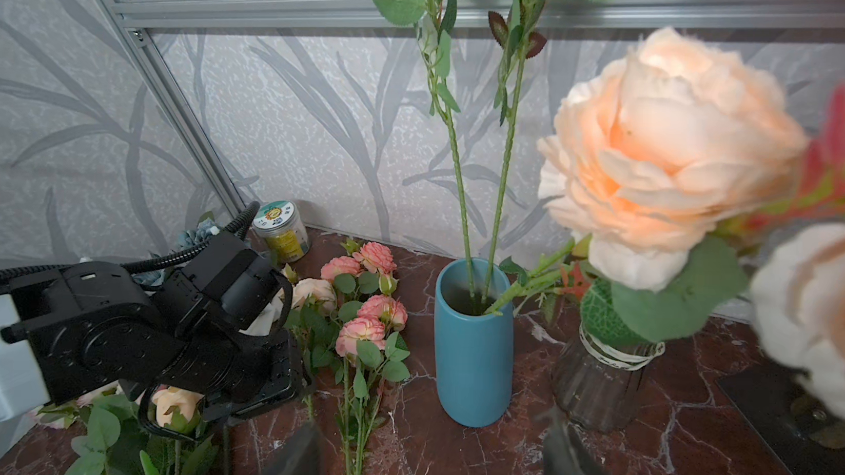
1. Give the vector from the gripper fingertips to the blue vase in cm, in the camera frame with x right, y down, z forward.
[4.1, 3.7, 22.8]
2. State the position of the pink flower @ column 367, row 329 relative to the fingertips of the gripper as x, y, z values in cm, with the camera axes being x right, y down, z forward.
[-8.8, 6.6, 39.5]
